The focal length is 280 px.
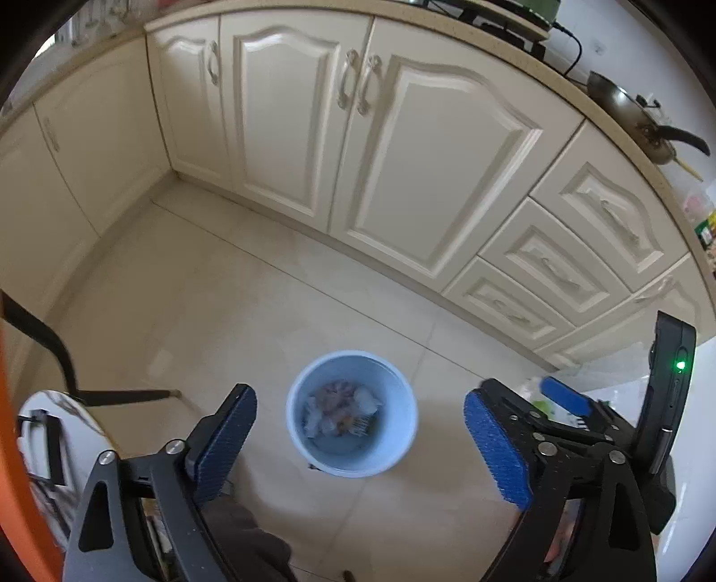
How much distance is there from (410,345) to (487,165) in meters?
0.520

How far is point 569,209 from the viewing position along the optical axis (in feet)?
1.284

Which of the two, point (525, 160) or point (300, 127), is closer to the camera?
point (525, 160)

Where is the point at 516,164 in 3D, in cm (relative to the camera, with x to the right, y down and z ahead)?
(26.6, -24.8, 38.7)

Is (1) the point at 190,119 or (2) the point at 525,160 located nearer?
(2) the point at 525,160

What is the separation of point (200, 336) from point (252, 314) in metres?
0.162

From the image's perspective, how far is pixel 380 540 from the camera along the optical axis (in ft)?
1.800

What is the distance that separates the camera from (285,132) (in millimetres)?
544

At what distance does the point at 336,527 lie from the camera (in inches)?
21.66

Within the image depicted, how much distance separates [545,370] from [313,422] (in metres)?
0.799

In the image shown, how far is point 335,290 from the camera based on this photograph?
818 millimetres

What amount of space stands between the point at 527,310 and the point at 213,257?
916 millimetres

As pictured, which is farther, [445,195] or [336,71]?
[445,195]

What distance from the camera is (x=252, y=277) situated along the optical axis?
78.9cm

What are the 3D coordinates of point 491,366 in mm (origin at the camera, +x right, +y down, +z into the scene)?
(410, 178, 815)

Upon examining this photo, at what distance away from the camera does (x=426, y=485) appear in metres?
0.632

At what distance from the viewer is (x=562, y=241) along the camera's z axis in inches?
17.72
